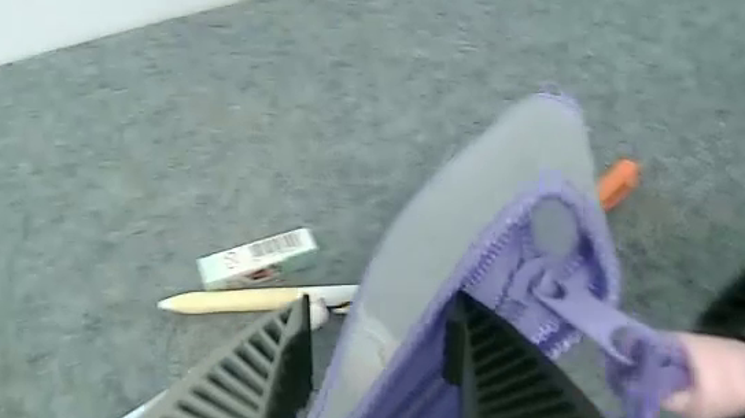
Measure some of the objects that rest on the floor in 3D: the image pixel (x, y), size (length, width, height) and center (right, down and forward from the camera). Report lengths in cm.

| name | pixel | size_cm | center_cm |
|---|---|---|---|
| small white box | [264, 261] | [5.9, 1.8, 1.6] | [-5.9, 2.9, 32.1] |

